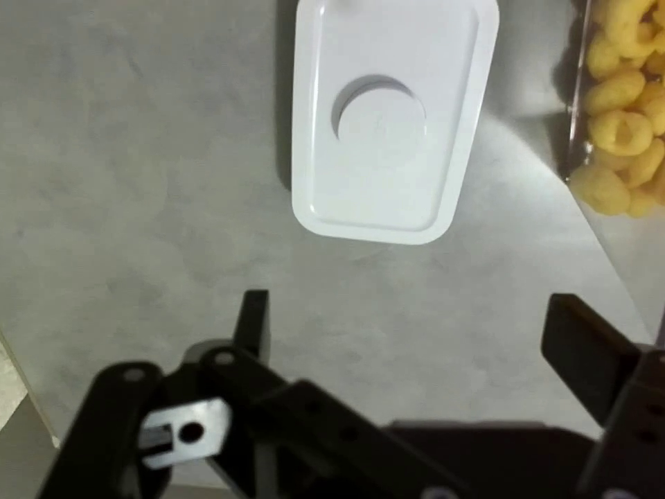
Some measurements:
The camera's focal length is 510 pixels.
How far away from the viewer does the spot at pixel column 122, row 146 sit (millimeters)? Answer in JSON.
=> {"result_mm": 364}
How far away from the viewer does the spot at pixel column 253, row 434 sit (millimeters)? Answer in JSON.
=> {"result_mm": 97}
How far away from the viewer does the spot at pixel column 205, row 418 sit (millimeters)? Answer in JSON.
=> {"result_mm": 112}
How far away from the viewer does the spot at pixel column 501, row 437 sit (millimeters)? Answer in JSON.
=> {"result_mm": 94}
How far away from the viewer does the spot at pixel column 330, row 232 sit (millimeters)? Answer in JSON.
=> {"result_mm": 384}
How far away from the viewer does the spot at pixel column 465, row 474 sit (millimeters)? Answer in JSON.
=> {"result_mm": 82}
